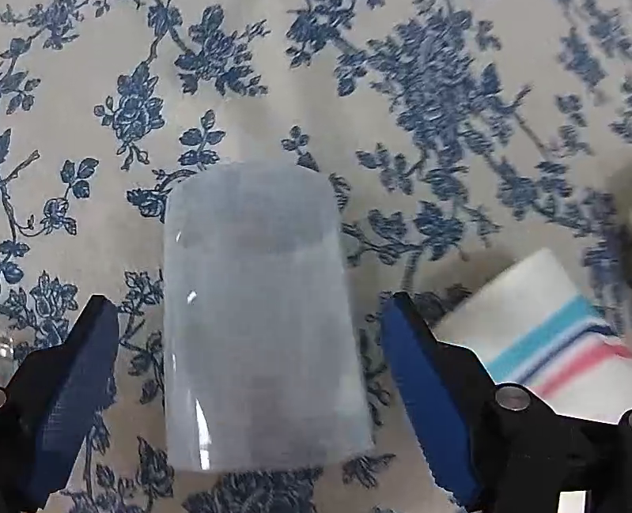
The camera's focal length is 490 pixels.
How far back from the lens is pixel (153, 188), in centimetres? 18.3 centimetres
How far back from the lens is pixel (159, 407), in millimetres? 159 millimetres
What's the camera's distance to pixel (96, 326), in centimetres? 10.0 centimetres
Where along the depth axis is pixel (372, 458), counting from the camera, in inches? 6.3 inches
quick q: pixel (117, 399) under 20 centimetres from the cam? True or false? true
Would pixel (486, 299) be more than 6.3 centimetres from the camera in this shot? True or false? true
